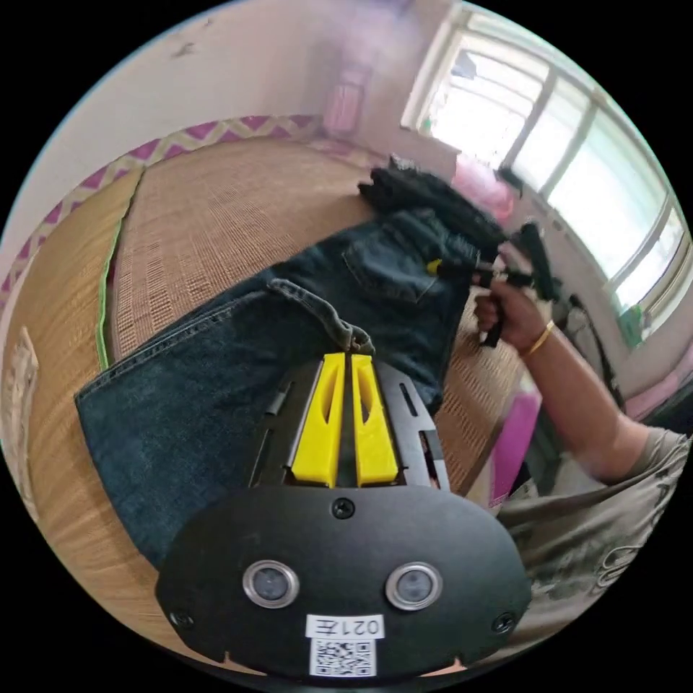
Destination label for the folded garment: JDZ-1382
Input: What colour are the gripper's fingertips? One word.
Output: Yellow
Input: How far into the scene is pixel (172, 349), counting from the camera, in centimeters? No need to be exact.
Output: 22 cm.
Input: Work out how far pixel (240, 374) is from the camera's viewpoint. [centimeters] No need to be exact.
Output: 25 cm.
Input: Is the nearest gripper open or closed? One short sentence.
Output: The gripper is closed or very nearly closed.
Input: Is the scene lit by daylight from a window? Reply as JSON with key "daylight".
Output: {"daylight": true}
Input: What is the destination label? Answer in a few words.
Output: JDZ-1382
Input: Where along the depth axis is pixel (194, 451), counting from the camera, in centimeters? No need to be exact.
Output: 19 cm.
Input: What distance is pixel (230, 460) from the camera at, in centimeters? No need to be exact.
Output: 20 cm.
